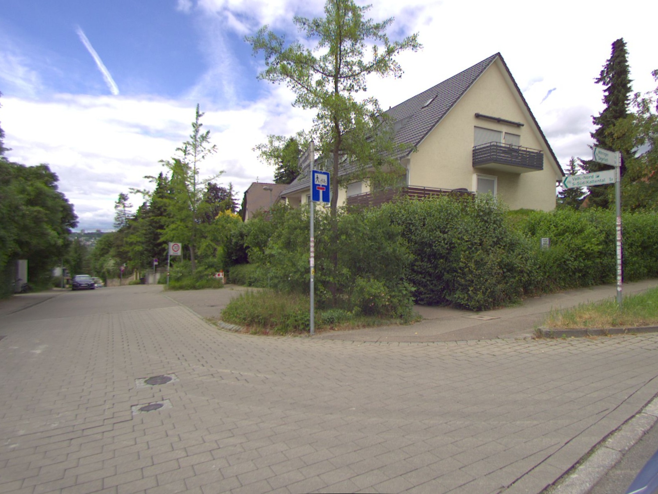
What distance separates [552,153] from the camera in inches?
1012

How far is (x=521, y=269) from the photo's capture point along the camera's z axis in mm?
10862

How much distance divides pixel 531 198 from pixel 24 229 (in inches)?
1150

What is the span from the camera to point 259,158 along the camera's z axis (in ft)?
37.2

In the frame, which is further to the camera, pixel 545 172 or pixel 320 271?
pixel 545 172

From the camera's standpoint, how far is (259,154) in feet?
37.0

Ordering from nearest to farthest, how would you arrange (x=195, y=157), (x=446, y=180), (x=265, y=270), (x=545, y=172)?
(x=265, y=270) → (x=446, y=180) → (x=545, y=172) → (x=195, y=157)

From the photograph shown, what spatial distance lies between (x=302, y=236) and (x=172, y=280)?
892 inches

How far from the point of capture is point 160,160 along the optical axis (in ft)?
102

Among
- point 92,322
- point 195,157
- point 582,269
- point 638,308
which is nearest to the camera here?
point 638,308

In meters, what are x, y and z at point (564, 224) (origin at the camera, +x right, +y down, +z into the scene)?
(7.58, -0.68, 12.82)

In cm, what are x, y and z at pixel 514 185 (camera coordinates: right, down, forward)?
(1145, -366, 2460)

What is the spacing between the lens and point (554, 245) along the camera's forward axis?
40.6 ft

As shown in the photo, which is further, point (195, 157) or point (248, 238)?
point (195, 157)

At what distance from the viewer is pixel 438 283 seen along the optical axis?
456 inches

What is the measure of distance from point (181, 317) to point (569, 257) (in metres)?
11.7

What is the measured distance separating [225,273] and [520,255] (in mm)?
30244

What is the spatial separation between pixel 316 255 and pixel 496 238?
492 cm

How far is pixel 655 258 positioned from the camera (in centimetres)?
1622

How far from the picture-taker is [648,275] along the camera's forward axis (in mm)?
16208

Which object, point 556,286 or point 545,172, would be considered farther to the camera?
point 545,172

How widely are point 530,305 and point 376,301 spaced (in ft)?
14.4

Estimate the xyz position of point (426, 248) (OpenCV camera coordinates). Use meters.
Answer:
(2.83, 0.04, 11.71)
